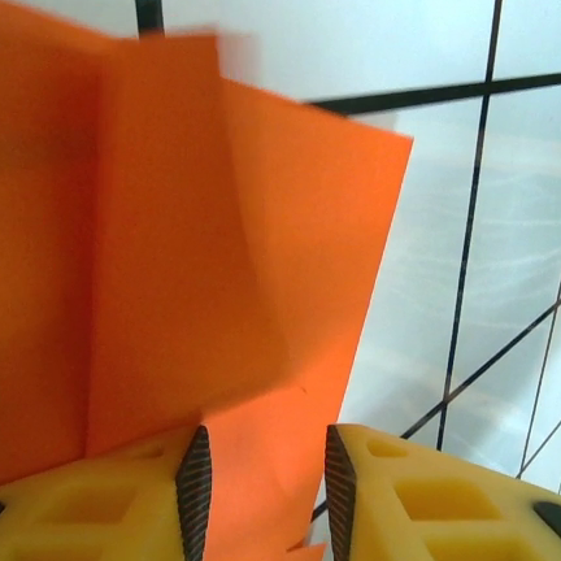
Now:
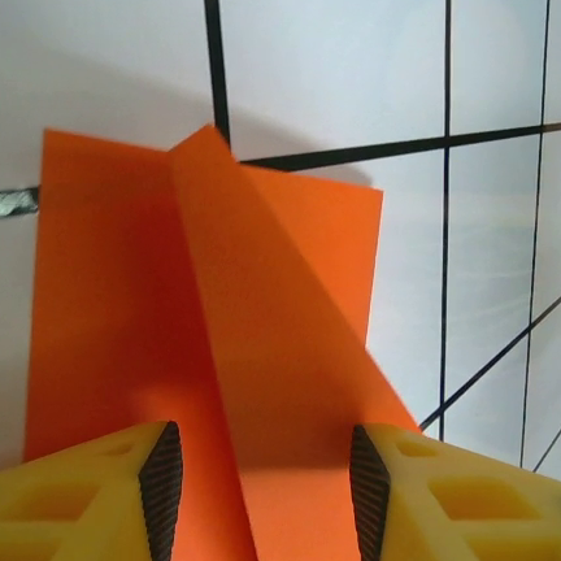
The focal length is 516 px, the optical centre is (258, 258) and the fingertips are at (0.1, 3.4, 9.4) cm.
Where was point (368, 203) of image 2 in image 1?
[394, 152]
